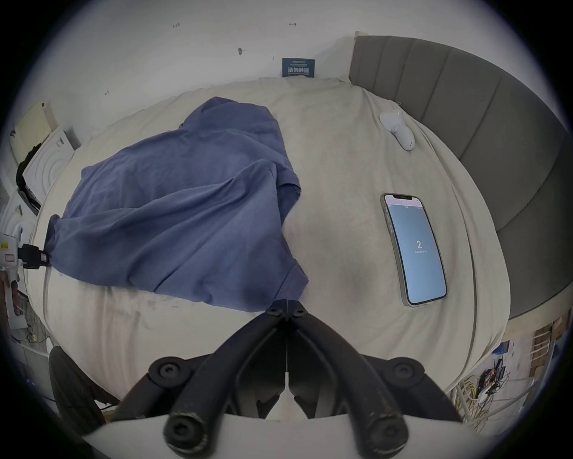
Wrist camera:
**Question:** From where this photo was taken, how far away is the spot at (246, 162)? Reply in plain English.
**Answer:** The range from the camera to the spot at (246, 162) is 0.218m.

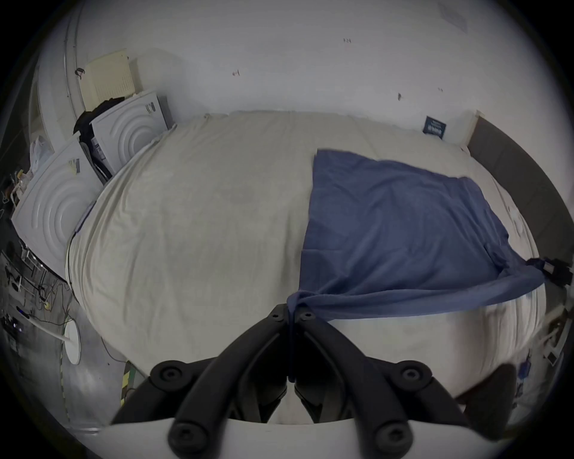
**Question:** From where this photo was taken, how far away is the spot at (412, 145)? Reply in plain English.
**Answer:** The range from the camera to the spot at (412, 145) is 0.508m.

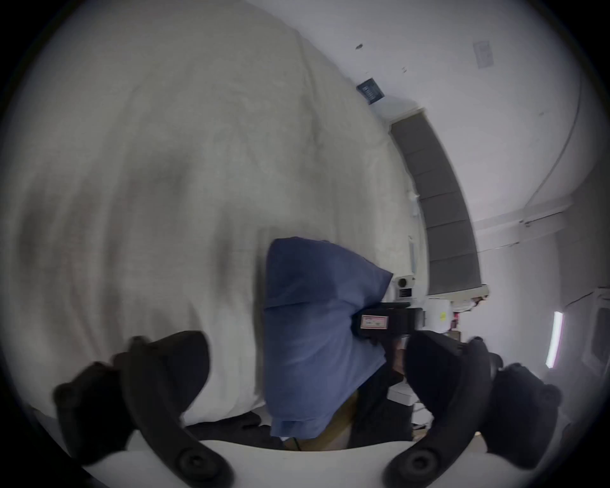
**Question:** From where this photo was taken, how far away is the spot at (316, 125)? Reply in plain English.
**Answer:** The range from the camera to the spot at (316, 125) is 0.229m.

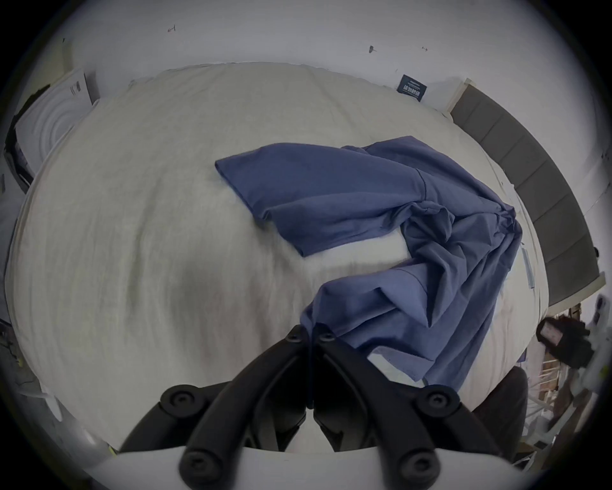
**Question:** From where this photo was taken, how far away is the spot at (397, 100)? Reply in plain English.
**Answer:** The range from the camera to the spot at (397, 100) is 0.427m.

